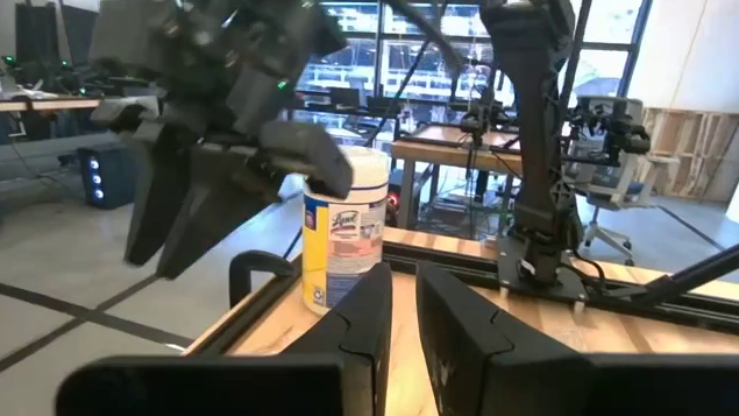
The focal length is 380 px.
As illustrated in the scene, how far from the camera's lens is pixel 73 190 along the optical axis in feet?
11.671

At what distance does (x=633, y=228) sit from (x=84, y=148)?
4722mm

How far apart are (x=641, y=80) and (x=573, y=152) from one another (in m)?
2.820

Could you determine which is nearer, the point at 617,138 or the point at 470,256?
the point at 470,256

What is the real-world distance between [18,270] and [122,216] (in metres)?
0.939

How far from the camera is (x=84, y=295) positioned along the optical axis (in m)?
2.022

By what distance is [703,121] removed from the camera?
3976 mm

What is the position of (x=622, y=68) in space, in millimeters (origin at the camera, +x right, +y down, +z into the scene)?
(2768, -1529, 4072)

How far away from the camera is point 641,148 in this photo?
1.466m

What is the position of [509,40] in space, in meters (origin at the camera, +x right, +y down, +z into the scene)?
(0.157, -0.187, 0.419)

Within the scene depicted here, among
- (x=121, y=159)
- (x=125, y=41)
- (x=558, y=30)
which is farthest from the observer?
(x=121, y=159)

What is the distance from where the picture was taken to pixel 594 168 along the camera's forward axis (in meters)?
2.647

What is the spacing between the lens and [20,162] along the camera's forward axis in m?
2.807

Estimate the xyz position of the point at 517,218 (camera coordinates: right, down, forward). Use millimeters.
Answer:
(223, 16, 565)

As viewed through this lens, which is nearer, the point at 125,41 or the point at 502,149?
the point at 125,41

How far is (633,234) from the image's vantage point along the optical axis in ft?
10.536

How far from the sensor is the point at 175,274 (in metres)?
0.212

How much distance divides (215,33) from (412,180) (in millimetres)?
1781

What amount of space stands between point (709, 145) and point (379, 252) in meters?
5.137

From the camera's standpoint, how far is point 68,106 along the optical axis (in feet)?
9.665

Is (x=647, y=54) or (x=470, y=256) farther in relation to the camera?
(x=647, y=54)

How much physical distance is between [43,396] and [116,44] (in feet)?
5.964

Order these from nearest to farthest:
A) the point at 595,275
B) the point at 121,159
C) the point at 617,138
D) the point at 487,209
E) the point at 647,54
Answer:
the point at 595,275, the point at 617,138, the point at 487,209, the point at 121,159, the point at 647,54
